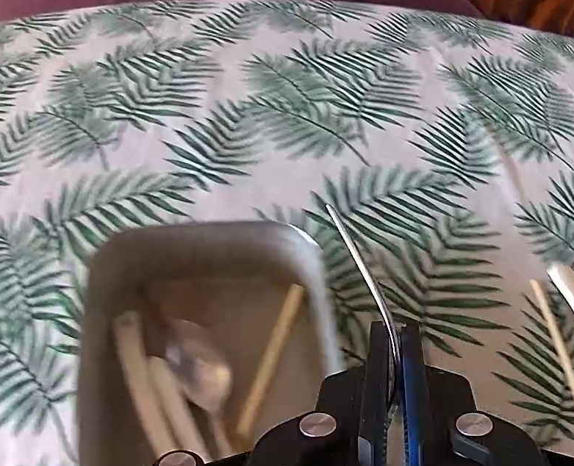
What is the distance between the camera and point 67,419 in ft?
0.714

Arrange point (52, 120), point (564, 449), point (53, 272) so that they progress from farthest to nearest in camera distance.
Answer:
point (52, 120) > point (53, 272) > point (564, 449)

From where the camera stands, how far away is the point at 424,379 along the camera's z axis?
9.4 centimetres

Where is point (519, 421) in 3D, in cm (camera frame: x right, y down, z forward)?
(12.9, 11.2, 22.1)

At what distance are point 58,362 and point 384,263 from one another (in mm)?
217

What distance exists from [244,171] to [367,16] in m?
0.314

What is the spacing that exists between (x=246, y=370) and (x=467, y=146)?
27.0cm

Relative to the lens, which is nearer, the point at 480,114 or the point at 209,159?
the point at 209,159

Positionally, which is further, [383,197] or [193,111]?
[193,111]

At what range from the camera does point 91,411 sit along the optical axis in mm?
184

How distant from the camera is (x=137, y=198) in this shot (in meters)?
0.317

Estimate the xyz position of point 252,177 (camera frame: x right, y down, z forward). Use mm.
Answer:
(-26, -40, 333)

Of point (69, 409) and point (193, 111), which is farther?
point (193, 111)

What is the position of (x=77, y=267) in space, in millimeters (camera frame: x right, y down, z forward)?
(-141, 23, 278)

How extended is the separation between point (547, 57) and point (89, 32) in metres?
0.600

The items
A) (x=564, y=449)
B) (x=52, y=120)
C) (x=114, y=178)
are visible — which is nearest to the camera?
(x=564, y=449)

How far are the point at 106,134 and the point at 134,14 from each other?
23.5 cm

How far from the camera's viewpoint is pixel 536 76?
0.471 meters

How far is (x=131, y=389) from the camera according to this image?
0.206m

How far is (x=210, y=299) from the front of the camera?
26.5 centimetres

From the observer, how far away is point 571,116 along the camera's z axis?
16.56 inches

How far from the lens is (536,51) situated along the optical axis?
51.7 cm

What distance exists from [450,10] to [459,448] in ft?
3.089
